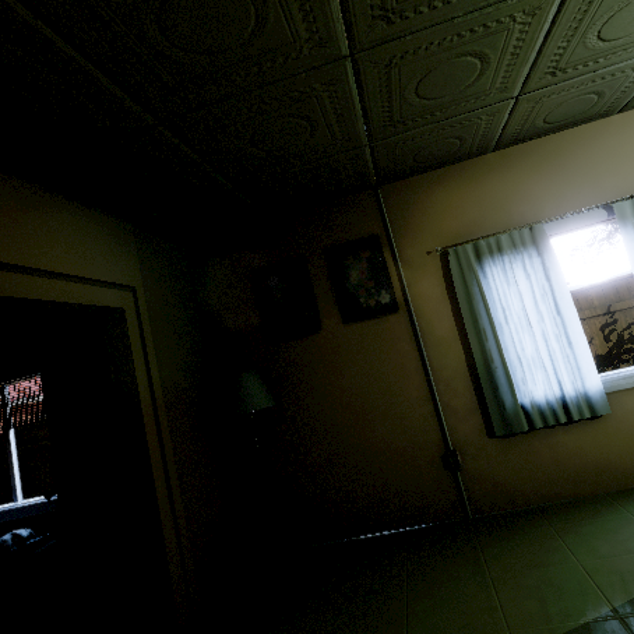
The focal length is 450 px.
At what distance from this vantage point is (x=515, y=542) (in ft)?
10.1

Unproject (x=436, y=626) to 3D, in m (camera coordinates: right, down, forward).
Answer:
(0.62, 1.59, 2.45)

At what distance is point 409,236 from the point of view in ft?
12.5

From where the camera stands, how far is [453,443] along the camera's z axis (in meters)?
3.68

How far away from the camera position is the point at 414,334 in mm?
3775

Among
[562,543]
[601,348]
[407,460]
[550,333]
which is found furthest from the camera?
[601,348]

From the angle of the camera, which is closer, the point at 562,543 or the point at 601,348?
the point at 562,543

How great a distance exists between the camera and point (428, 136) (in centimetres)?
308

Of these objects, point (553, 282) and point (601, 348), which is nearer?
point (553, 282)

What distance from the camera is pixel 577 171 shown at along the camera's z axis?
3.56 meters

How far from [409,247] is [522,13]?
2.00 metres

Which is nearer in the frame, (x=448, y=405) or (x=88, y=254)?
(x=88, y=254)

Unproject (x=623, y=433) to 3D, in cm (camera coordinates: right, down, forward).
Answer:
(232, 87, 344)

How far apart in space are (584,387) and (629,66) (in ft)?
7.41

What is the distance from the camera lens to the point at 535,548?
9.66ft

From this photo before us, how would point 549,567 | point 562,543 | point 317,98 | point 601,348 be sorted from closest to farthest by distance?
point 317,98
point 549,567
point 562,543
point 601,348

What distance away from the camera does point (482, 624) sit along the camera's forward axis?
7.76 feet

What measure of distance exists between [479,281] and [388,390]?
3.83ft

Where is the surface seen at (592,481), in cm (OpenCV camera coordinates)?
(208, 122, 347)

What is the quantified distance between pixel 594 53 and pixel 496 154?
3.95 ft

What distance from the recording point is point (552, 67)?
2550mm

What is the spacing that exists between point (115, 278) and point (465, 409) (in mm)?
2828

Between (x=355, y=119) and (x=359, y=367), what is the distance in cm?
205
